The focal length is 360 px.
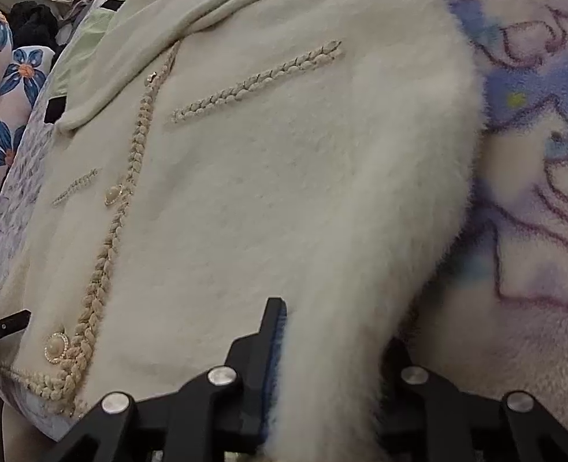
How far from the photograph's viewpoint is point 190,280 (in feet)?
0.573

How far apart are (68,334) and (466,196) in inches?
9.60

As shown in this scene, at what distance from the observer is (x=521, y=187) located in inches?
4.41

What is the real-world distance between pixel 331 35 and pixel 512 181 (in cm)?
14.0

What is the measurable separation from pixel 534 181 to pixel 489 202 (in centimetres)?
2.1

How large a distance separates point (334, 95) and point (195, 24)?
25.0 cm

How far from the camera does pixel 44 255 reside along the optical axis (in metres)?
0.329

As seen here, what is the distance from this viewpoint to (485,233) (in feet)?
0.375

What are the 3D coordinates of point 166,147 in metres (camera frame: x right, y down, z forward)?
(-0.087, -0.060, 0.246)

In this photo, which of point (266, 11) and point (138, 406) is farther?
point (266, 11)

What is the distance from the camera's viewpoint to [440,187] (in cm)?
10.9

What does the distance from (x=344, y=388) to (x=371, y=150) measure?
9.7 centimetres

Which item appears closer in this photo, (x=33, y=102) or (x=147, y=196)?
(x=147, y=196)

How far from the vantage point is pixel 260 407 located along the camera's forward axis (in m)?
0.073

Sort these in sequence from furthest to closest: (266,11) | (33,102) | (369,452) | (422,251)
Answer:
(33,102) → (266,11) → (422,251) → (369,452)

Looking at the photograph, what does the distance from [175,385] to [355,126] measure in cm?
14.5

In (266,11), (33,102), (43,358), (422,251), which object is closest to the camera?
(422,251)

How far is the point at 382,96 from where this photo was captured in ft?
0.491

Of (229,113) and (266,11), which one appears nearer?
(229,113)

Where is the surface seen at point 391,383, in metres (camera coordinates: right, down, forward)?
(0.025, 0.037, 0.076)

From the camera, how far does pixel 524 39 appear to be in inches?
5.19

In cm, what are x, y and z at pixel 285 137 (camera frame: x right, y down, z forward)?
(0.1, -4.8, 17.9)

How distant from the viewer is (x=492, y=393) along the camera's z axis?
9.1 cm
